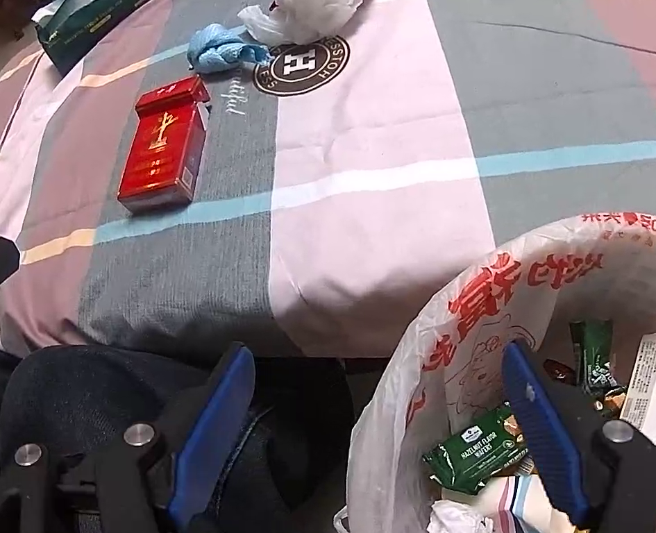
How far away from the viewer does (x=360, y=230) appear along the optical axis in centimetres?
24.9

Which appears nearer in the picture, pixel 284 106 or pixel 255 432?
pixel 255 432

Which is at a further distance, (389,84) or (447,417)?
(389,84)

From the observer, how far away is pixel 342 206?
0.26m

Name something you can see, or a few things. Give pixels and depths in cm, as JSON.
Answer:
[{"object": "white bag", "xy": [527, 287], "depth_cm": 21.8}]

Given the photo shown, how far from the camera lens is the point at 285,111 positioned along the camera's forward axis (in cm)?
30.3

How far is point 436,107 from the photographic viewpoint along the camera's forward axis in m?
0.27

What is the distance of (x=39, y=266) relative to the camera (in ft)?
1.03

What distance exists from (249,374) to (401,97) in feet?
0.77

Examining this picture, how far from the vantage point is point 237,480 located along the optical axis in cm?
23.2

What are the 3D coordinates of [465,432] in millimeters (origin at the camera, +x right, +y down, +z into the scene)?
(97, 123, 284)

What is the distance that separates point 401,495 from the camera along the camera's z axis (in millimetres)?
196

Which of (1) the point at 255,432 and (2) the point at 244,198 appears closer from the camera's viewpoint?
(1) the point at 255,432

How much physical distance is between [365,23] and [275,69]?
0.290 feet

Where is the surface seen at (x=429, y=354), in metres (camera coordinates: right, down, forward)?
(0.049, 0.044, 0.202)

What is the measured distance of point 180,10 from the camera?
420 mm

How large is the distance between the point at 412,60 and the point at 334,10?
0.08 meters

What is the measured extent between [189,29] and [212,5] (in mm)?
43
